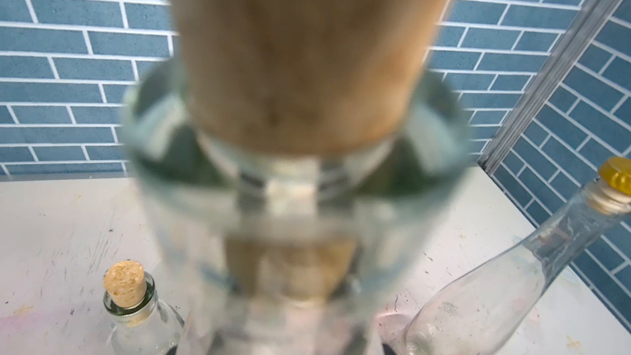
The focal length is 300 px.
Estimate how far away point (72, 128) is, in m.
0.557
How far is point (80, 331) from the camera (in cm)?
40.9
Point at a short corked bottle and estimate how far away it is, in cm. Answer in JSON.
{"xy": [148, 323], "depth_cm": 20.9}
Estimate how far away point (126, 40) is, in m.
0.471
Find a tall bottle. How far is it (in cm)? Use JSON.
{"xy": [463, 325], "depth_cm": 30.1}
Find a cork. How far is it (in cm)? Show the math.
Location: (124, 282)
Edge pixels: (115, 263), (139, 303)
Apparent size = sqrt((139 - 115)^2 + (303 - 263)^2) = 47 px
Actual size: about 2.8 cm
Distance = focal length * actual size / apparent size = 300 * 2.8 / 47 = 17.9 cm
